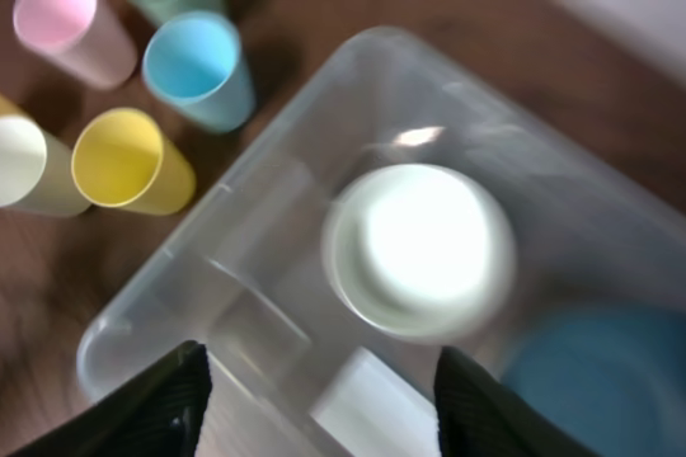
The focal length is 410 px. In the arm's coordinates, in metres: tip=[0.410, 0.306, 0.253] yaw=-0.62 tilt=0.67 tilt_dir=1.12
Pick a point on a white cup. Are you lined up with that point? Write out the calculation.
White cup: at (17, 159)
Spot straight below the gripper: (356, 340)
Gap right in the image ≈ -0.293 m
Gap up in the image ≈ 0.151 m
Image right, in the arm's axes = (cos(yaw), sin(yaw)) = (cos(-0.62), sin(-0.62)) = (0.814, -0.581)
Image up, in the arm's axes = (-sin(yaw), cos(yaw)) = (0.581, 0.814)
Move = gap right × image right + gap up × image up = -0.293 × (0.814, -0.581) + 0.151 × (0.581, 0.814) = (-0.151, 0.293) m
Target = tip + move = (0.410, 0.306) + (-0.151, 0.293) = (0.259, 0.599) m
Length of the move = √((-0.151)² + 0.293²) = 0.330 m
Lined up (within 0.02 m)? 0.330 ≥ 0.02, so no
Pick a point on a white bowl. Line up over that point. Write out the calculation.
White bowl: at (417, 234)
Spot straight below the gripper: (356, 340)
Gap right in the image ≈ 0.049 m
Gap up in the image ≈ 0.081 m
Image right, in the arm's axes = (cos(yaw), sin(yaw)) = (cos(-0.62), sin(-0.62)) = (0.814, -0.581)
Image up, in the arm's axes = (-sin(yaw), cos(yaw)) = (0.581, 0.814)
Move = gap right × image right + gap up × image up = 0.049 × (0.814, -0.581) + 0.081 × (0.581, 0.814) = (0.087, 0.037) m
Target = tip + move = (0.410, 0.306) + (0.087, 0.037) = (0.497, 0.343) m
Length of the move = √(0.087² + 0.037²) = 0.095 m
Lined up before moving (within 0.02 m)? 0.095 ≥ 0.02, so no
